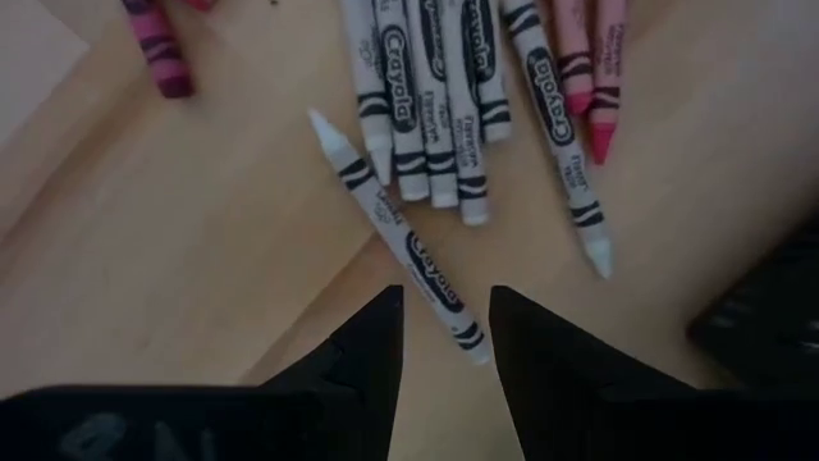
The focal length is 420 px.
As a shutter curtain closes across the frame starting from the left, which is hidden last, the silvery grey crayon at (x=351, y=167) or the dark red crayon at (x=163, y=62)? Answer: The silvery grey crayon
From the camera's view, can you rule out the silvery grey crayon at (x=351, y=167) being to the left of the dark red crayon at (x=163, y=62)? Answer: Yes
